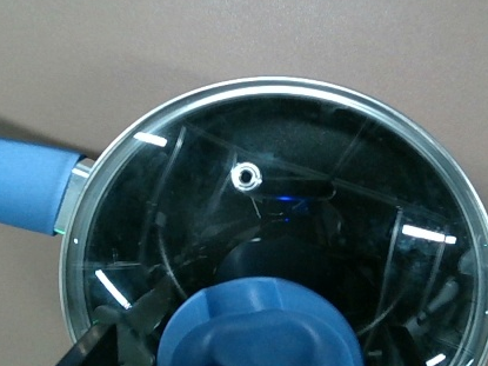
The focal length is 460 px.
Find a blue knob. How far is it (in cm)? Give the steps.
Pixel: (259, 357)
Edges: (158, 357), (362, 357)
Apparent size = 362 - 158 = 204 px
Physical size ≈ 6.3 cm
Distance = focal length * physical size / apparent size = 460 * 6.3 / 204 = 14.2 cm
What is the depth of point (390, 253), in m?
0.172
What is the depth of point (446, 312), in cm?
17.4
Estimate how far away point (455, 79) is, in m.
0.239
